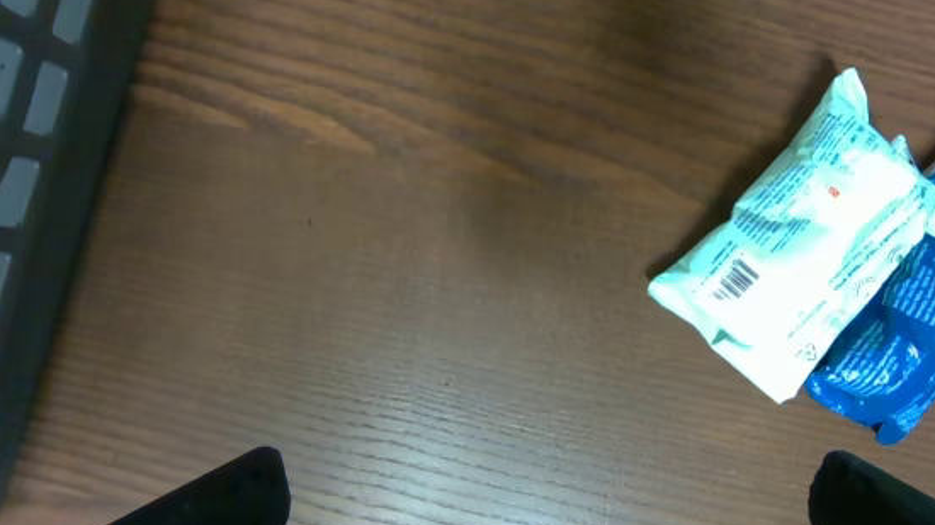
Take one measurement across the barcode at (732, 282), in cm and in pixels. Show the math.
Real size ≈ 1.9 cm
Edges: (717, 298), (748, 267)
Size in pixels = √((748 - 717)² + (298 - 267)²) = 44 px
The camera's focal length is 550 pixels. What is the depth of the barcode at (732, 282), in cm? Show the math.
Depth = focal length × real size / size in pixels = 550 × 1.9 / 44 = 23.8 cm
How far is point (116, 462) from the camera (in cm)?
25.2
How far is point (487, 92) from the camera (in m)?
0.262
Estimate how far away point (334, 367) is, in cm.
25.8
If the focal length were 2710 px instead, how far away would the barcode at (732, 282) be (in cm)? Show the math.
Depth = focal length × real size / size in pixels = 2710 × 1.9 / 44 = 117.0 cm
